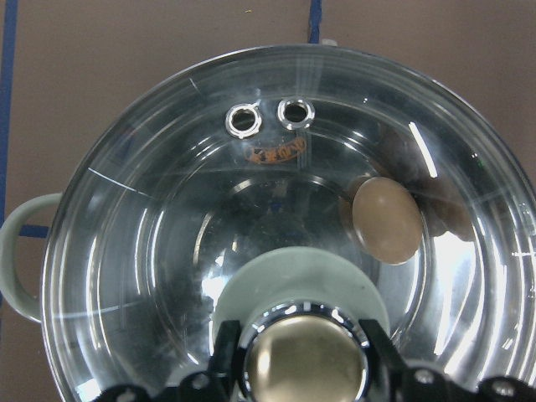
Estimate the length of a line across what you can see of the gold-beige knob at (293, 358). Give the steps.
True span ≈ 4.0 cm
Endpoints: (246, 358), (364, 358)
Span in pixels = 364 - 246 = 118 px
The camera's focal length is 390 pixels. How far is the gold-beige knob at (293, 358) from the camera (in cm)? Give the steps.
Depth = focal length · true span / span in pixels = 390 · 4.0 / 118 = 13.2 cm
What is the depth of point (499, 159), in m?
0.189
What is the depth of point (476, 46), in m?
0.313
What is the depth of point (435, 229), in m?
0.238
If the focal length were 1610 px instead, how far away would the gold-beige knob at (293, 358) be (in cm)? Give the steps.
Depth = focal length · true span / span in pixels = 1610 · 4.0 / 118 = 54.6 cm
